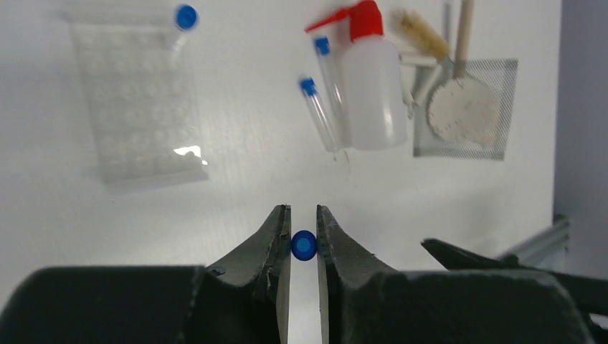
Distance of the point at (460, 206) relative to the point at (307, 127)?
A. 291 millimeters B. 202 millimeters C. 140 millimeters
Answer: A
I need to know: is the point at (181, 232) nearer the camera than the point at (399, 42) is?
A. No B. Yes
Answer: B
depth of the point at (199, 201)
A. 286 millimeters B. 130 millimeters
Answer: A
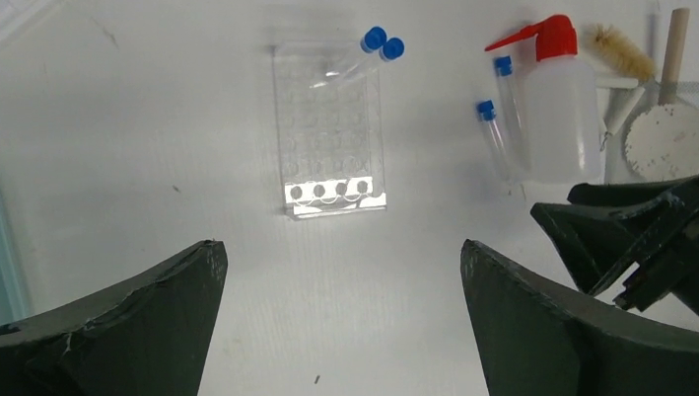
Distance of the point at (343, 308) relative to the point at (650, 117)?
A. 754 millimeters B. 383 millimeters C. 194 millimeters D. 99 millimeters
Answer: B
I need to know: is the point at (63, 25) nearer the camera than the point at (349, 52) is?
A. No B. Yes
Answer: B
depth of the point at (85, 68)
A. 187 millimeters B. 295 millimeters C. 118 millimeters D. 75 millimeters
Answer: B
